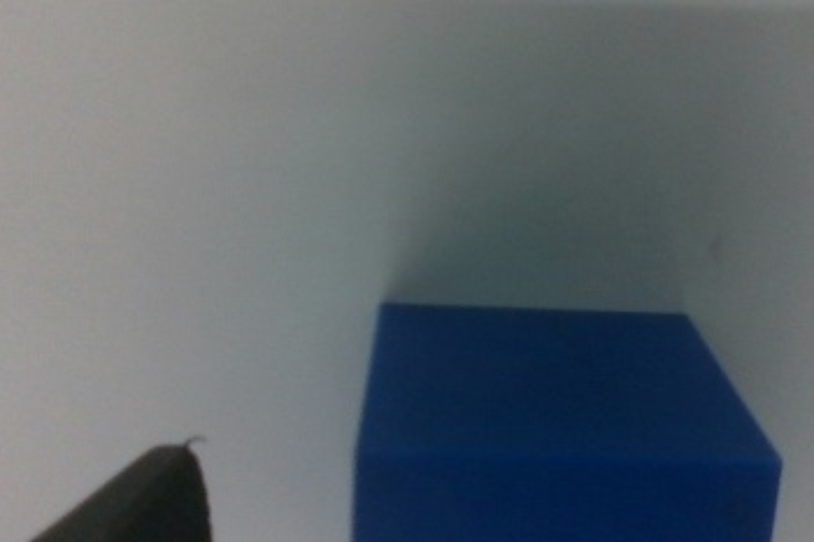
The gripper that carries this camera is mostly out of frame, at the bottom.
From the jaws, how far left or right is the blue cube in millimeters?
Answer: right: 6 millimeters
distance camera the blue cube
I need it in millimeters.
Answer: 131 millimeters
